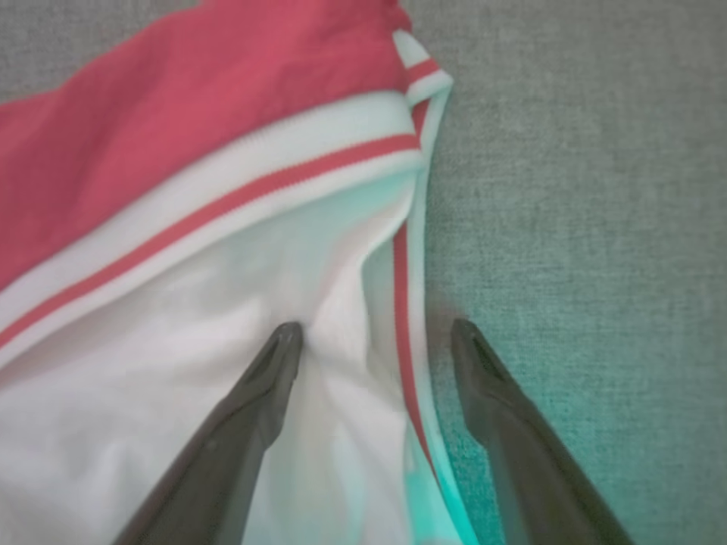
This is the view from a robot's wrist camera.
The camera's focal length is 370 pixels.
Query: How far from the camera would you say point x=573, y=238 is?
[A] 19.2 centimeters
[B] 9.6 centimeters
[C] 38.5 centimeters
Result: B
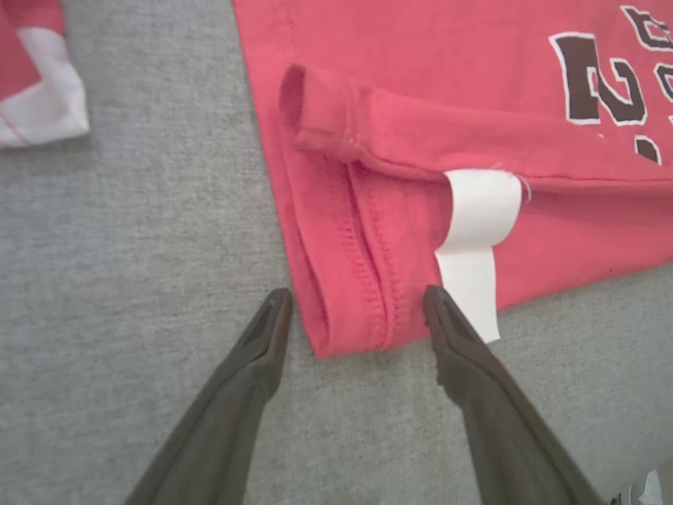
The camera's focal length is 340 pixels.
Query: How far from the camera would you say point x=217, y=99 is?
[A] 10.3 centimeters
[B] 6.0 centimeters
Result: A
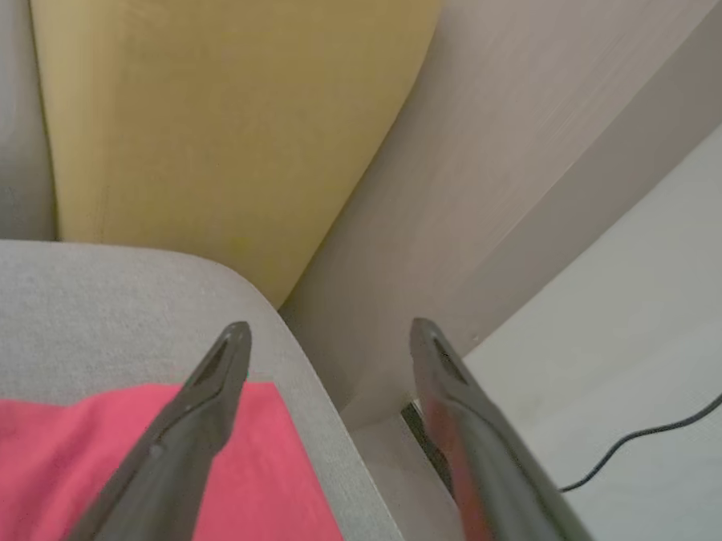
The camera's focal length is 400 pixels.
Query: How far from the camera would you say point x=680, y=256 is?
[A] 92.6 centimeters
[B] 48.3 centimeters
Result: B
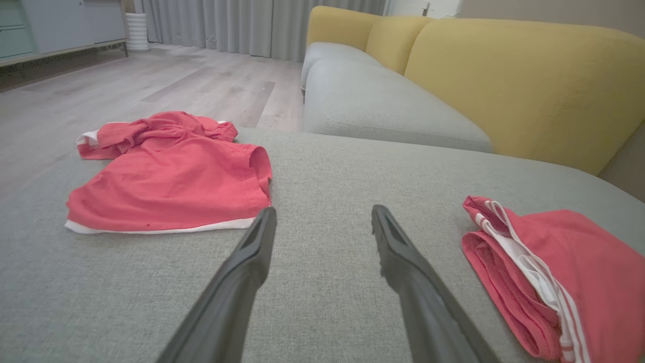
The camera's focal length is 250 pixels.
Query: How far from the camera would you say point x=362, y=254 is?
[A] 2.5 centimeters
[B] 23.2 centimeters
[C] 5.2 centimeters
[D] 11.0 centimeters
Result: B
